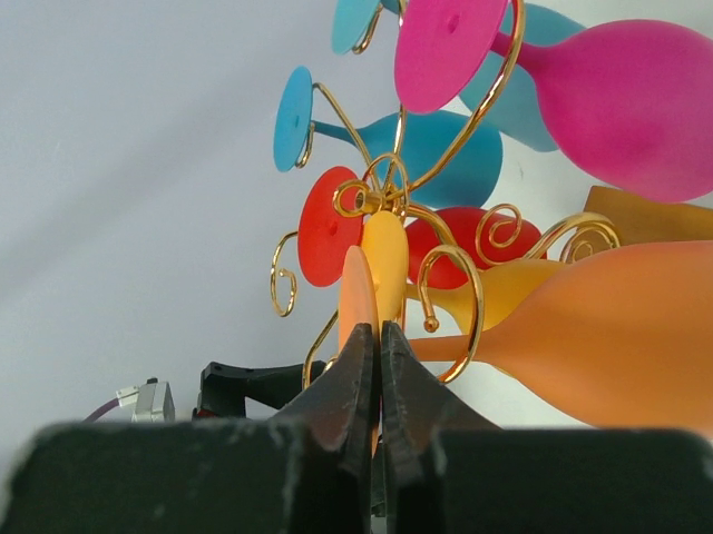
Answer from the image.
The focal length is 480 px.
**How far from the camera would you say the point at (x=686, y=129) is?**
21.0cm

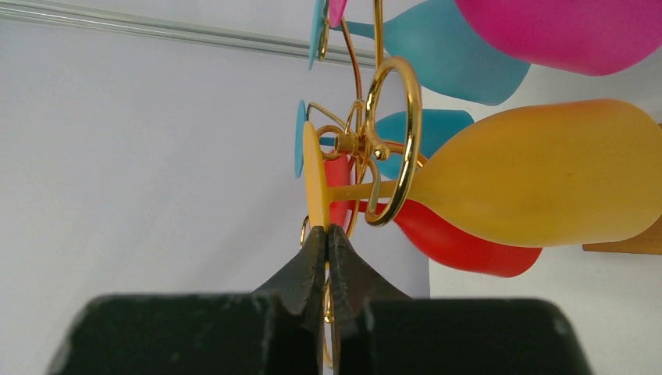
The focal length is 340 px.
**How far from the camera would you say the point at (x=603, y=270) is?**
36.6cm

